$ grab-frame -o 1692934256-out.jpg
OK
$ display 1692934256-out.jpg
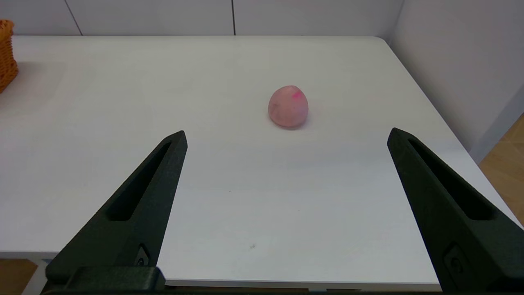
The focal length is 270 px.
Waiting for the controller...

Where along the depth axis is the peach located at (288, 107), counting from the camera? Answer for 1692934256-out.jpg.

~37.2 cm

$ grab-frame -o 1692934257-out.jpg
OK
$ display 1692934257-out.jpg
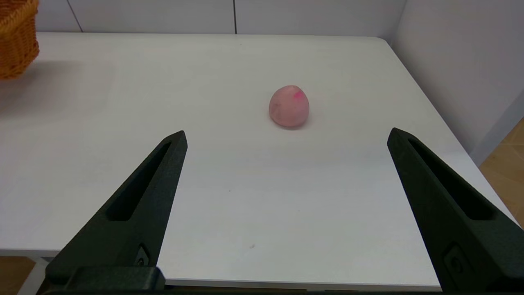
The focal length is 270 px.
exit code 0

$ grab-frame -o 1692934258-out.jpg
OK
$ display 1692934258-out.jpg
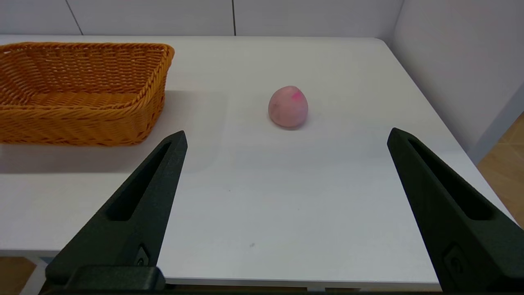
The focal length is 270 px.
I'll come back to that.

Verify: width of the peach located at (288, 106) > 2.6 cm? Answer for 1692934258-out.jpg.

yes

